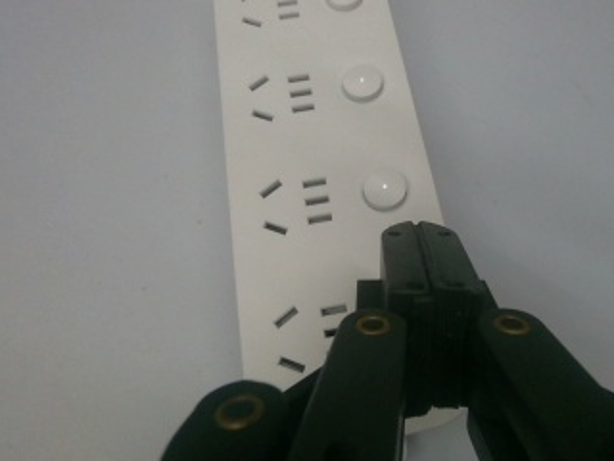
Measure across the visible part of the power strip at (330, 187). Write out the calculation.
Real size ≈ 6.6 cm
Opposite edges: (228, 196), (433, 180)
Apparent size = √((433 − 228)² + (196 − 180)²) = 206 px
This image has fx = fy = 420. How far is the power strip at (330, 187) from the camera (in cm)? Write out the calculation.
Depth = focal length × real size / apparent size = 420 × 6.6 / 206 = 13.5 cm
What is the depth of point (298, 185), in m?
0.134
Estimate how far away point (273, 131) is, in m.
0.141
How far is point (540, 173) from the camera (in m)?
0.170
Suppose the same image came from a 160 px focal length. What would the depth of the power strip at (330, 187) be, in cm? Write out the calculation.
Depth = focal length × real size / apparent size = 160 × 6.6 / 206 = 5.1 cm
